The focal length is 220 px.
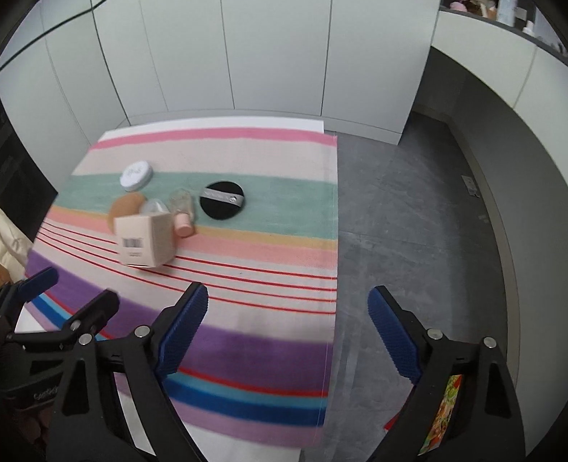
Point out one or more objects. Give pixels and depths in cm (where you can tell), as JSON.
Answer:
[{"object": "jar", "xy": [137, 174], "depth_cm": 28.3}, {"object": "pink-capped bottle", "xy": [182, 212], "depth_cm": 24.5}, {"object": "cloth", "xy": [267, 171], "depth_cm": 29.8}, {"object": "sponge", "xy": [126, 211]}, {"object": "puff", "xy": [222, 204], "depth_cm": 25.5}, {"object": "white table", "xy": [227, 446]}]

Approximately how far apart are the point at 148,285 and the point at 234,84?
3.586 ft

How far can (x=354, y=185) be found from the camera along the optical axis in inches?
35.57

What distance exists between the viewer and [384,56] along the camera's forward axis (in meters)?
0.662

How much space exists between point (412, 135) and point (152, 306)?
4.820ft

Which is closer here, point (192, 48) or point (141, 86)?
point (192, 48)

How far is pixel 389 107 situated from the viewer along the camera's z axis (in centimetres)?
87.4

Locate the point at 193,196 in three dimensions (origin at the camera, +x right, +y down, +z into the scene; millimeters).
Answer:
(-121, -46, 278)

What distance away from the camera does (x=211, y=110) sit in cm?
110.6

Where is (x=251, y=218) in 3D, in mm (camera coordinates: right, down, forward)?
(-38, -14, 258)

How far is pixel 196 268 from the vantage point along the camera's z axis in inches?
8.91

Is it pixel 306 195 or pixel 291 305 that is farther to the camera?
pixel 306 195

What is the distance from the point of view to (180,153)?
32.4 centimetres

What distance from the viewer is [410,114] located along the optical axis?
1.264 m

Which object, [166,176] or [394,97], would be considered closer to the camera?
[166,176]

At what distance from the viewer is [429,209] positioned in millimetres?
836

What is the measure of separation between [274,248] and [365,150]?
0.979 meters

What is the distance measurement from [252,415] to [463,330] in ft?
2.763
